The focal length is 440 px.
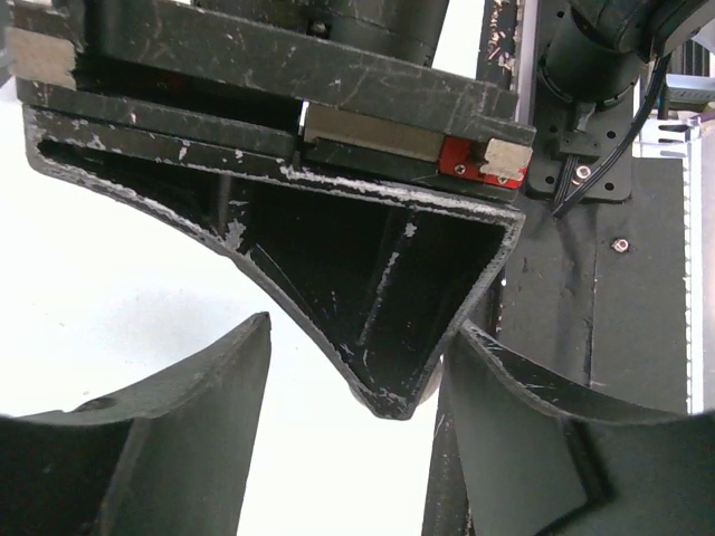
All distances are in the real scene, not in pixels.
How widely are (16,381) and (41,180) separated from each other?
0.163m

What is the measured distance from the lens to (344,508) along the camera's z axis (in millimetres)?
280

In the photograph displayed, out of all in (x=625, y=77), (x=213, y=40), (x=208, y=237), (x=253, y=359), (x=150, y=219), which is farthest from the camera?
(x=150, y=219)

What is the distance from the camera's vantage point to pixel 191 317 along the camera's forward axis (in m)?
0.320

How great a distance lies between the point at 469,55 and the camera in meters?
0.354

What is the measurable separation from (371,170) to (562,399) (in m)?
0.057

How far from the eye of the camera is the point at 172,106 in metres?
0.081

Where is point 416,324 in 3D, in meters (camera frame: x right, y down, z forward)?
(0.015, 0.015, 0.122)

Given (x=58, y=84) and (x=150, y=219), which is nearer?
(x=58, y=84)

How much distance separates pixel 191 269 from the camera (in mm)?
329

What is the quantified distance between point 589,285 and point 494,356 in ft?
0.741

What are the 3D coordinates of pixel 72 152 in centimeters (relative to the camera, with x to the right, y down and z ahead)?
(-5.6, -2.3, 8.4)

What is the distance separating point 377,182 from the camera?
0.089 metres

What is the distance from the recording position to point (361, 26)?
3.31 inches

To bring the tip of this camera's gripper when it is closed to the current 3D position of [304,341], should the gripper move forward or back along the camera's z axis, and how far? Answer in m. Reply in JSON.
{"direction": "forward", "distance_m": 0.159}

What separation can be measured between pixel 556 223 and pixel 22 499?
31.9 centimetres

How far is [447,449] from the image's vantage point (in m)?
0.284

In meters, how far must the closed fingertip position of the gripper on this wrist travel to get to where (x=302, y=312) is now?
0.038

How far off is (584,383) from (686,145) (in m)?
0.187

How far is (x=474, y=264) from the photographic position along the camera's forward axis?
0.346 ft

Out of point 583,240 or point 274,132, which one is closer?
point 274,132

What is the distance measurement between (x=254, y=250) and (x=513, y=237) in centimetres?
6.0

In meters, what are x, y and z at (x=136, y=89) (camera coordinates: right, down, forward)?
(-0.042, -0.034, 0.080)

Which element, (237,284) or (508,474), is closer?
(508,474)

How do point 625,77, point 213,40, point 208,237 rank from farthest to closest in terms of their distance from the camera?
point 625,77 > point 208,237 > point 213,40

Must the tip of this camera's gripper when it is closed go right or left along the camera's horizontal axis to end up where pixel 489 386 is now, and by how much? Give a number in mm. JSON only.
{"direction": "right", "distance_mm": 30}

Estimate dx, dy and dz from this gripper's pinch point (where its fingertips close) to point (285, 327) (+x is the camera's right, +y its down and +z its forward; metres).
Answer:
(-0.052, 0.023, 0.162)
